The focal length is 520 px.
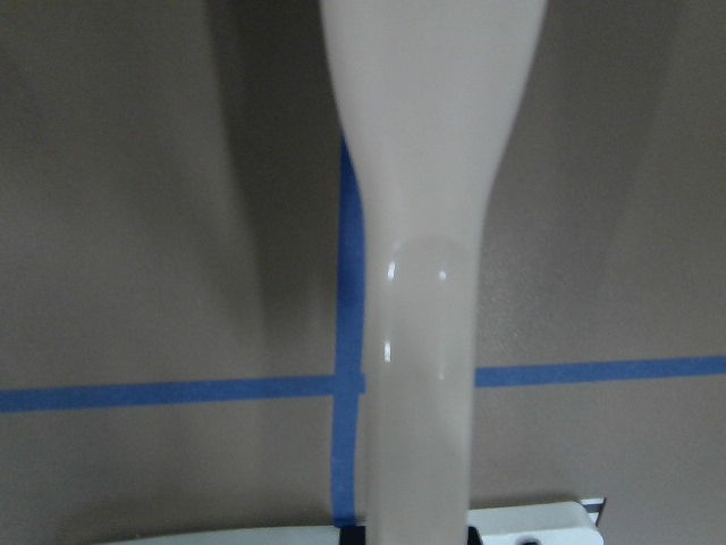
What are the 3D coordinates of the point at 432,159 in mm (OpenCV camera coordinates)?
(13, -21, 100)

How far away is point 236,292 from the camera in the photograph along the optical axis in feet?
0.577

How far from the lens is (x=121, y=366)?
0.184m

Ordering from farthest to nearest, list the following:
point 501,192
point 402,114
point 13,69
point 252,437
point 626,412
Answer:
point 626,412 → point 252,437 → point 501,192 → point 13,69 → point 402,114

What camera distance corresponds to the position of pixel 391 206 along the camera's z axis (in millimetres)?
103

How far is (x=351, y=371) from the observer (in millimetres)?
198

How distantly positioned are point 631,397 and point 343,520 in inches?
5.43

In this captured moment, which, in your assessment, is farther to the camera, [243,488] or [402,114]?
[243,488]

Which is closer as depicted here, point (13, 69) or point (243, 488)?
point (13, 69)

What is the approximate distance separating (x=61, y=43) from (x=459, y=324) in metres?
0.123

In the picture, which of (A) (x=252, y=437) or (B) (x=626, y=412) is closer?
(A) (x=252, y=437)

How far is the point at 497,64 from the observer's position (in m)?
0.100

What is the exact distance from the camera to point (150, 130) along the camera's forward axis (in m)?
0.148

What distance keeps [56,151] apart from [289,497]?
0.536 ft

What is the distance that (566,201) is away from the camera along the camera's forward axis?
17.5cm

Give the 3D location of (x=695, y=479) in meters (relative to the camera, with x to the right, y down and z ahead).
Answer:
(0.164, 0.103, 0.259)

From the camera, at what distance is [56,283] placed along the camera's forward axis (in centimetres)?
16.6

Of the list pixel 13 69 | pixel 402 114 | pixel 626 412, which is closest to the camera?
pixel 402 114

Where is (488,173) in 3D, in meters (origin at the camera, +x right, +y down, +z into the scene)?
(0.025, -0.020, 0.108)

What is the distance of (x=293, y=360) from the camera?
0.192m

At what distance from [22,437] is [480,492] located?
191 mm

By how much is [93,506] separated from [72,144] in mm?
151

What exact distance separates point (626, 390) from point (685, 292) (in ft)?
0.160
